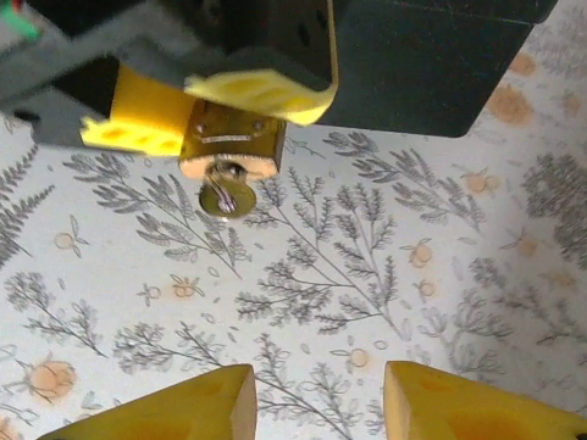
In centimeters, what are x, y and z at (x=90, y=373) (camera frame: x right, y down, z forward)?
(-9.4, 7.1, 22.7)

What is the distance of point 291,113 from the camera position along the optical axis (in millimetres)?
139

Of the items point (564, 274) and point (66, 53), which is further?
point (564, 274)

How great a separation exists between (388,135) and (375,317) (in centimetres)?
11.1

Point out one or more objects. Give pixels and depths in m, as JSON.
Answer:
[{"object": "key", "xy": [226, 199], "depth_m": 0.134}]

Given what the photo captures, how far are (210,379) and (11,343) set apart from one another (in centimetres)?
18.5

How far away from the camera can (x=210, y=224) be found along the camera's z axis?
257 millimetres

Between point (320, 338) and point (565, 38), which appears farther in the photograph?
point (565, 38)

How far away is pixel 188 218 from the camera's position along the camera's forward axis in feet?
0.840

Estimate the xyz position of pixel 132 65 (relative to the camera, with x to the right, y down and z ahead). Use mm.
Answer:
(-32, -31, 95)

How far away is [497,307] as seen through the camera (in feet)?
0.873

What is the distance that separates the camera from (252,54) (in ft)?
0.316

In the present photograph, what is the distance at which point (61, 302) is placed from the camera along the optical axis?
0.234m

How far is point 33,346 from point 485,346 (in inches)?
8.97

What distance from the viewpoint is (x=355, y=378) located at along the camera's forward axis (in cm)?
24.3

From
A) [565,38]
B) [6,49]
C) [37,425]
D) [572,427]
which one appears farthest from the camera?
[565,38]

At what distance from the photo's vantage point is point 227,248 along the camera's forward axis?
0.254 metres

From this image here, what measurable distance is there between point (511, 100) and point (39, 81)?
0.300m
